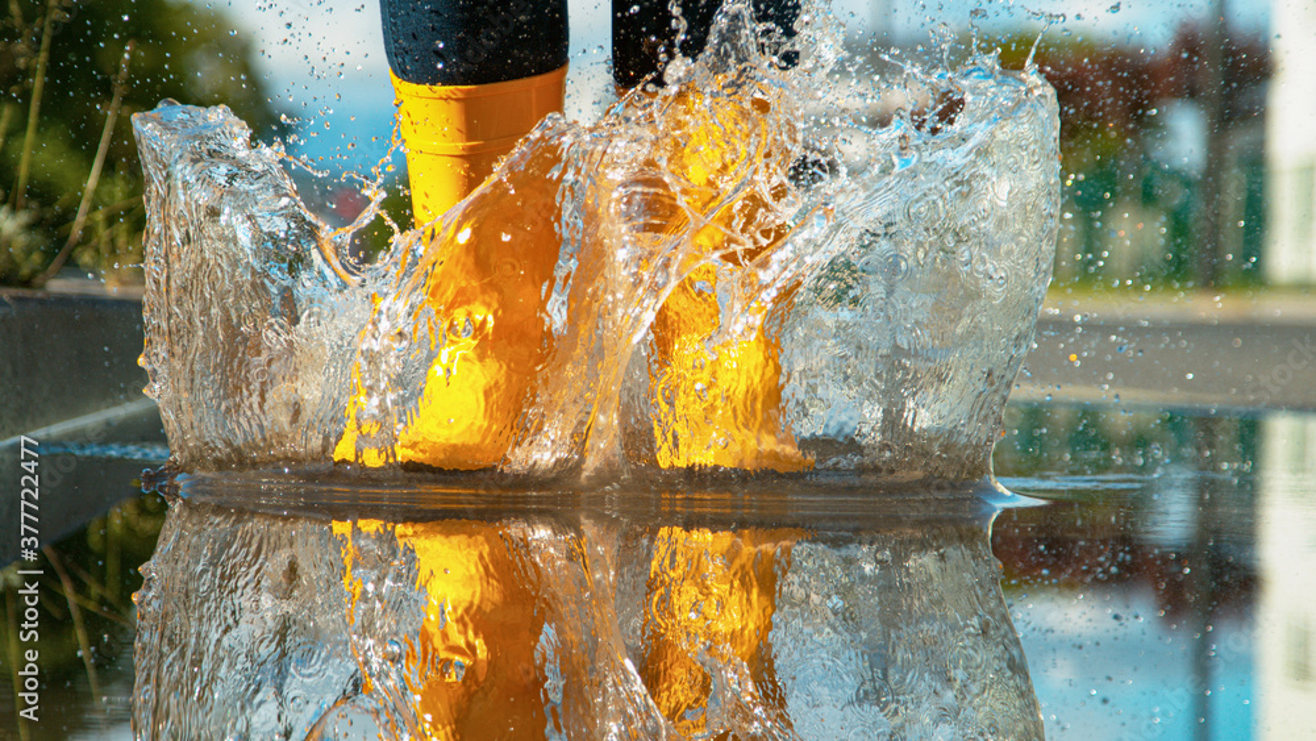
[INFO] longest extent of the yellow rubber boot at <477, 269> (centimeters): 28.0
